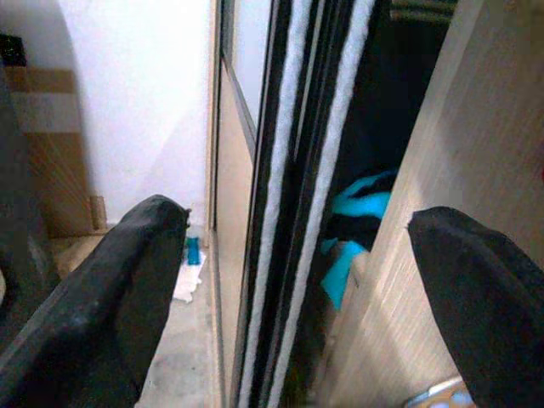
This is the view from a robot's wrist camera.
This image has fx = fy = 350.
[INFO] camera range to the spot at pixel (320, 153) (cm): 25.4
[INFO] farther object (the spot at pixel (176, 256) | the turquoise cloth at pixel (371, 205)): turquoise cloth at pixel (371, 205)
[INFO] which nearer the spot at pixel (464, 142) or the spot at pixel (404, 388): spot at pixel (464, 142)
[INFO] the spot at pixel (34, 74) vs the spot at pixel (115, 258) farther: spot at pixel (34, 74)
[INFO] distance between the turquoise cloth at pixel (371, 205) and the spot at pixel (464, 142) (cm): 18.1
